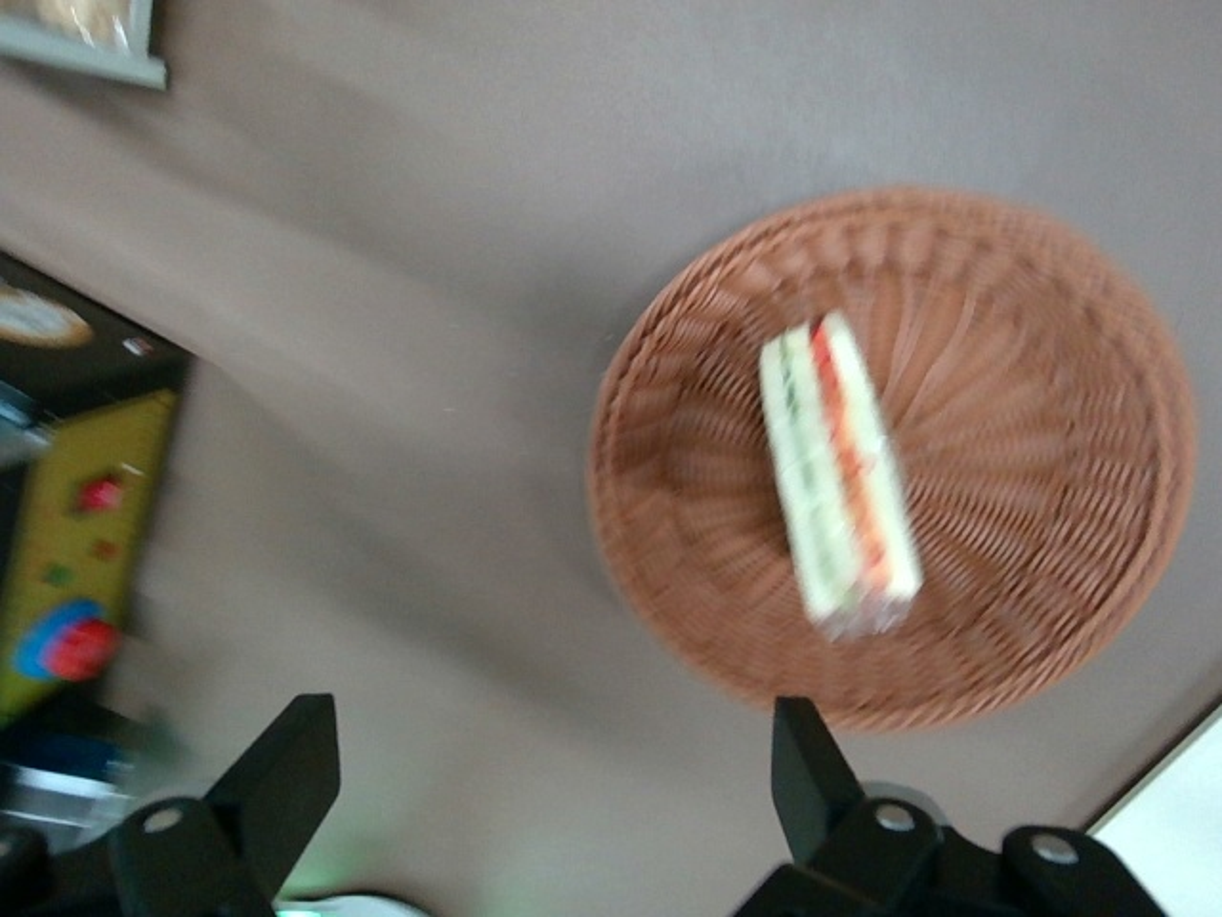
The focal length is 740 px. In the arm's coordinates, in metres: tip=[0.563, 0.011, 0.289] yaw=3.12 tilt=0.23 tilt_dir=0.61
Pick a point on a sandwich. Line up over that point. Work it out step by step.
Sandwich: at (841, 478)
Spot straight below the gripper: (681, 417)
Gap right in the picture ≈ 0.081 m
Gap up in the picture ≈ -0.007 m
Picture right, in the arm's axes = (cos(yaw), sin(yaw)) = (cos(3.12), sin(3.12)) = (-1.000, 0.022)
Picture up, in the arm's axes = (-sin(yaw), cos(yaw)) = (-0.022, -1.000)
Move = gap right × picture right + gap up × picture up = 0.081 × (-1.000, 0.022) + (-0.007) × (-0.022, -1.000) = (-0.081, 0.009) m
Target = tip + move = (0.563, 0.011) + (-0.081, 0.009) = (0.482, 0.020) m
Distance to move = √((-0.081)² + 0.009²) = 0.081 m
Lined up to begin with (within 0.02 m)? 0.081 ≥ 0.02, so no
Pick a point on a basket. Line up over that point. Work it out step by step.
Basket: at (669, 440)
Spot straight below the gripper: (681, 417)
Gap right in the picture ≈ -0.007 m
Gap up in the picture ≈ -0.014 m
Picture right, in the arm's axes = (cos(yaw), sin(yaw)) = (cos(3.12), sin(3.12)) = (-1.000, 0.022)
Picture up, in the arm's axes = (-sin(yaw), cos(yaw)) = (-0.022, -1.000)
Move = gap right × picture right + gap up × picture up = -0.007 × (-1.000, 0.022) + (-0.014) × (-0.022, -1.000) = (0.007, 0.014) m
Target = tip + move = (0.563, 0.011) + (0.007, 0.014) = (0.570, 0.025) m
Distance to move = √(0.007² + 0.014²) = 0.016 m
Lined up to begin with (within 0.02 m)? 0.016 < 0.02, so yes
